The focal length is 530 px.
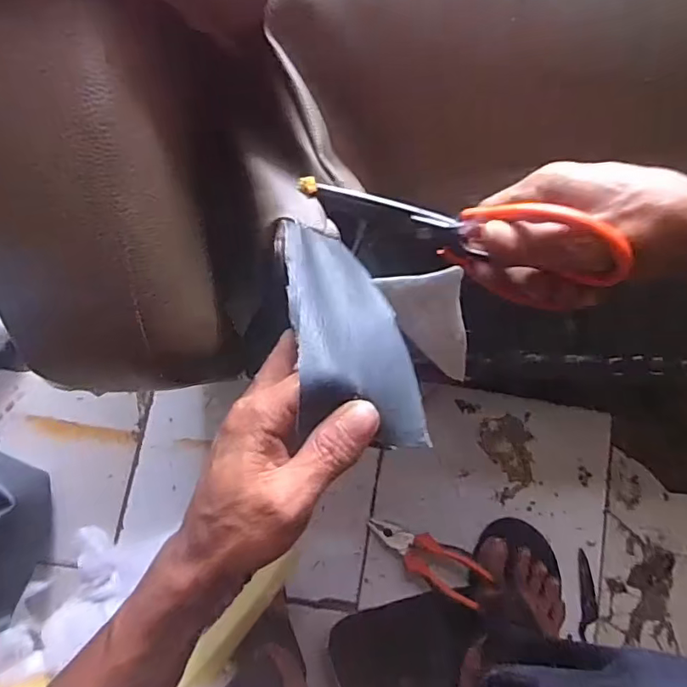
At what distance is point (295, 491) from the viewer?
24.3 cm

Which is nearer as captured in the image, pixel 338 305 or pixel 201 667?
pixel 338 305

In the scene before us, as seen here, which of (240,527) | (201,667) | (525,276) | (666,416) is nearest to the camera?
(240,527)

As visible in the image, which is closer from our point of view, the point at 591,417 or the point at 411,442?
the point at 411,442

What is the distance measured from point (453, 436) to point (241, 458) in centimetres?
46.9

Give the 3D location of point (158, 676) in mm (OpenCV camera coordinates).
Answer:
(-98, 176, 276)

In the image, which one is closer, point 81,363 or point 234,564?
point 234,564

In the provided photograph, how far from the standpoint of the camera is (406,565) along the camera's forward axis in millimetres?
616

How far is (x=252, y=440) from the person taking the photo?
0.841ft

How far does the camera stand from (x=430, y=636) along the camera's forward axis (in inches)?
24.24

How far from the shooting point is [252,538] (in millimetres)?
243

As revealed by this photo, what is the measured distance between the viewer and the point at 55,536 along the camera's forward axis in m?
0.617

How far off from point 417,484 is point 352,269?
42.2cm

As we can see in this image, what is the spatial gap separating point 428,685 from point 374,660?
0.067 m

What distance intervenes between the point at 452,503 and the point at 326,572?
0.177m

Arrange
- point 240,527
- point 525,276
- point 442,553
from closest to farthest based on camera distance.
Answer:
1. point 240,527
2. point 525,276
3. point 442,553

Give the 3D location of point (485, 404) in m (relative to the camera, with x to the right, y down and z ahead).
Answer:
(0.185, 0.080, 0.682)

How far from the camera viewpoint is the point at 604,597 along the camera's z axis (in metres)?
0.649

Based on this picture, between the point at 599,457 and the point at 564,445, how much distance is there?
0.162 ft

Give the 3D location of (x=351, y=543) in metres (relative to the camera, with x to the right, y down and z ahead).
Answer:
(0.010, 0.246, 0.641)

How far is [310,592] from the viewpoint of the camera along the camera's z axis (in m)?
0.630

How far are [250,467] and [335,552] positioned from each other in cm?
43.4

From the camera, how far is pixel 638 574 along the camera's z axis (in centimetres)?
65.7
